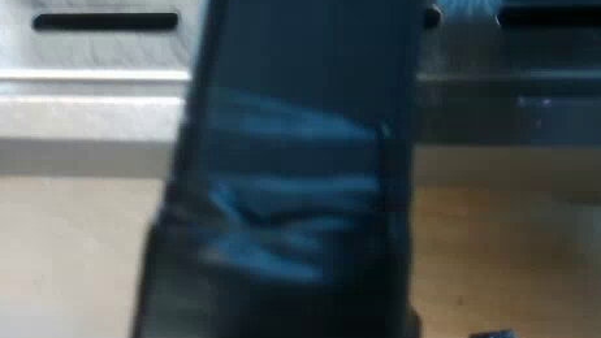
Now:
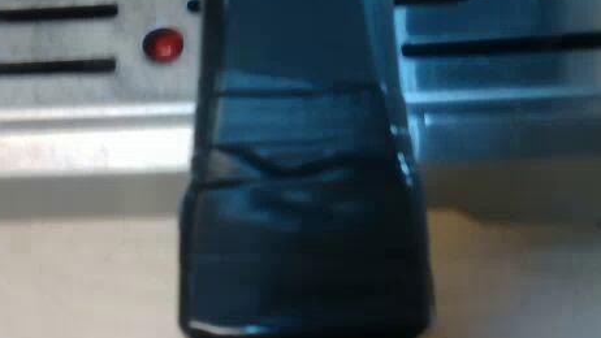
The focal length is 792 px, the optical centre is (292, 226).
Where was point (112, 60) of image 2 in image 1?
[174, 15]
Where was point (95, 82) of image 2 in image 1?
[155, 41]
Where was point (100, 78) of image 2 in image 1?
[161, 37]
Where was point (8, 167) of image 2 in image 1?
[64, 128]
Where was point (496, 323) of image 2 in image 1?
[578, 305]
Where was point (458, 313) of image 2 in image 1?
[537, 292]
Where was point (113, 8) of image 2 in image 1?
out of view
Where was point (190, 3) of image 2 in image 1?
out of view
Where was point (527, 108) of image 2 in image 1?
out of view
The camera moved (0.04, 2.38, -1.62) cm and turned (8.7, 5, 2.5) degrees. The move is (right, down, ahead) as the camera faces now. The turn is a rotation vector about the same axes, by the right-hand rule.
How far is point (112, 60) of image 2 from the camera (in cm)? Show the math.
Same point in image 1: (174, 15)
Lens distortion: small
With the camera's turn undone = (174, 15) rotated by (-8.7, -5, -2.5) degrees = (100, 144)
Shift in y = 144 − 60 = 84 px
Pixels from centre = 144 − 226 = -82 px
Depth = (focal length × move down − pixels from centre × move ahead) / shift = (792 × 2.38 − (-82) × (-1.62)) / 84 = (1884.96 − 132.84) / 84 = 1752.12 / 84 = 20.9 cm
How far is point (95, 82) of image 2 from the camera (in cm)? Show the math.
Same point in image 1: (155, 41)
Lens distortion: small
With the camera's turn undone = (155, 41) rotated by (-8.7, -5, -2.5) degrees = (81, 170)
Shift in y = 170 − 82 = 88 px
Pixels from centre = 170 − 226 = -56 px
Depth = (focal length × move down − pixels from centre × move ahead) / shift = (792 × 2.38 − (-56) × (-1.62)) / 88 = (1884.96 − 90.72) / 88 = 1794.24 / 88 = 20.4 cm
